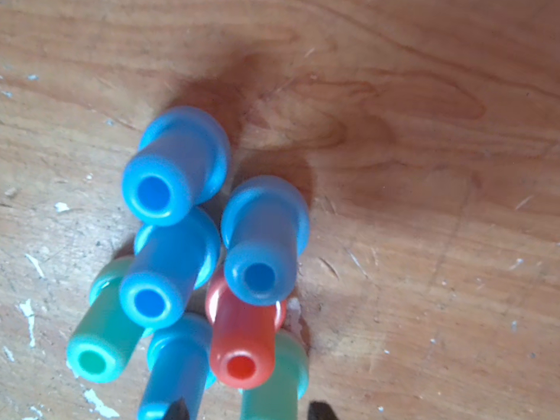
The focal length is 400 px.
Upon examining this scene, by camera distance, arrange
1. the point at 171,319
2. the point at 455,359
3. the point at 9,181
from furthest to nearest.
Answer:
1. the point at 455,359
2. the point at 9,181
3. the point at 171,319

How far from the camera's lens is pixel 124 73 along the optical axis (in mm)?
113

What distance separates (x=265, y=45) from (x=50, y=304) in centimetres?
11.8

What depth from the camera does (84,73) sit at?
0.113 metres

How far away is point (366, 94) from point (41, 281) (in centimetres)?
12.8

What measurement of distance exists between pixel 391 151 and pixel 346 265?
38mm

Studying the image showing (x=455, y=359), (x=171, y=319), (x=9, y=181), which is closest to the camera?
(x=171, y=319)

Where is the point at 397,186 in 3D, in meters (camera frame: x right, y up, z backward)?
(0.035, 0.007, -0.124)

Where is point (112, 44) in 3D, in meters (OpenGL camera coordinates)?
(-0.048, 0.044, -0.110)

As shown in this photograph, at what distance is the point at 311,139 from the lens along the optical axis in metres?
0.119

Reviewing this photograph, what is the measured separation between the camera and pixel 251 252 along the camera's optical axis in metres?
0.093

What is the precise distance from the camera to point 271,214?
0.104 m

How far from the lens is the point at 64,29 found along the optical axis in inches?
4.27

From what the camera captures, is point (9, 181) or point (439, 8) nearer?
point (439, 8)

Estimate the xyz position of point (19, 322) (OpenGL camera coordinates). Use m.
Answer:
(-0.102, -0.041, -0.149)

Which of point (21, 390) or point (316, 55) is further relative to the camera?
point (21, 390)

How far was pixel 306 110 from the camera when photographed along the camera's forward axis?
0.381 ft

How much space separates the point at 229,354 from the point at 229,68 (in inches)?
2.87

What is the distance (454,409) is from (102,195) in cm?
14.7

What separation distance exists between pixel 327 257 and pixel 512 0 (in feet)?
0.270

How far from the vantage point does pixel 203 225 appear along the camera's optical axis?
0.117 metres

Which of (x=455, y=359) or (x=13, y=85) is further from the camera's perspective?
(x=455, y=359)

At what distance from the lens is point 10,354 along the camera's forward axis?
15.5cm
